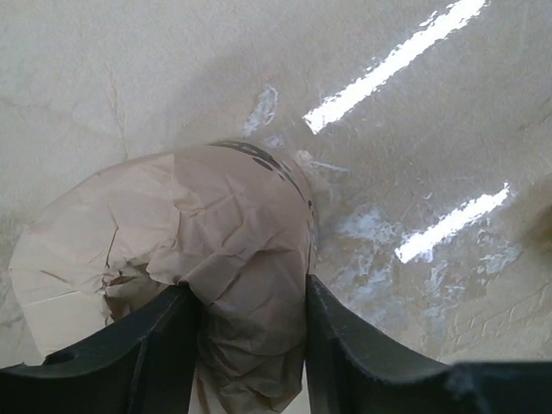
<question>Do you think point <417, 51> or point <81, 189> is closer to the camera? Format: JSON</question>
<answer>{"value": "point <81, 189>"}</answer>
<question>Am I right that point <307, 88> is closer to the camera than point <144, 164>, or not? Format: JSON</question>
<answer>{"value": false}</answer>
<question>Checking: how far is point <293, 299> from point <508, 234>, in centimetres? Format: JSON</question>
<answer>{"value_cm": 14.5}</answer>
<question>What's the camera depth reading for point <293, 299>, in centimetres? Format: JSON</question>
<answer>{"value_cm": 12.8}</answer>
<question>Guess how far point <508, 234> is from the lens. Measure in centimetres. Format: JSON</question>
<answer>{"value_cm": 20.9}</answer>
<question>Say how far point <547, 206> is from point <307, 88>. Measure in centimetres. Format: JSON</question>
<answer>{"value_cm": 14.2}</answer>
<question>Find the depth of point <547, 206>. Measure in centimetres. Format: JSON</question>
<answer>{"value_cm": 20.3}</answer>
